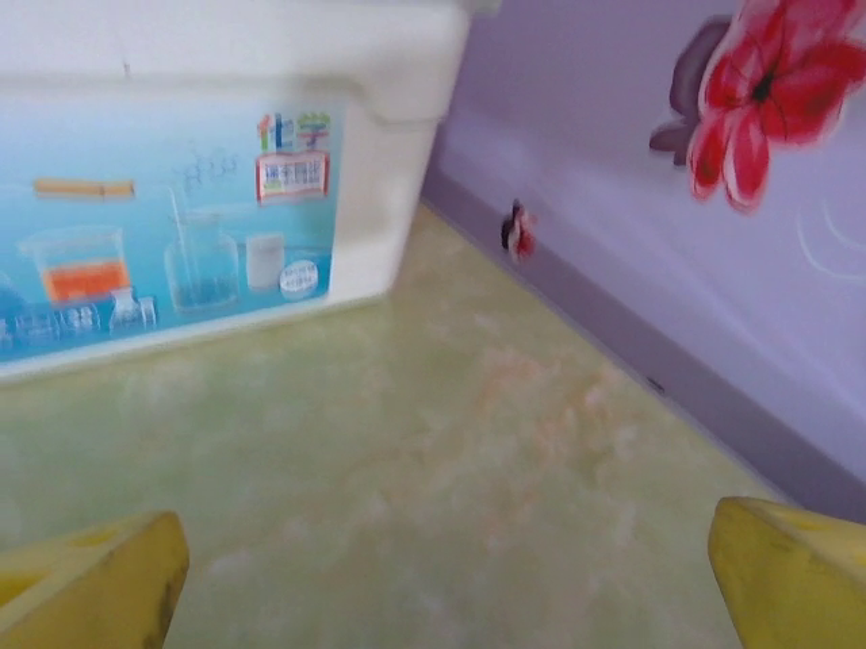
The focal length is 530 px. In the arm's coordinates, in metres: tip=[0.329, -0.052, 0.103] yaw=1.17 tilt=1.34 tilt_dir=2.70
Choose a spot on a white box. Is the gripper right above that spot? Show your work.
White box: at (204, 162)
Going straight down, the gripper lands: below the picture
Error right in the picture: about -0.085 m
Error up in the picture: about 0.130 m
Picture right, in the arm's axes = (cos(yaw), sin(yaw)) = (cos(1.17), sin(1.17)) = (0.390, 0.921)
Picture up, in the arm's axes = (-sin(yaw), cos(yaw)) = (-0.921, 0.390)
Move = error right * picture right + error up * picture up = -0.085 * (0.390, 0.921) + 0.130 * (-0.921, 0.390) = (-0.153, -0.028) m
New position = tip + move = (0.329, -0.052) + (-0.153, -0.028) = (0.176, -0.080) m
Length of the move = sqrt((-0.153)^2 + (-0.028)^2) = 0.156 m
Lined up (within 0.02 m)? 0.156 >= 0.02, so no
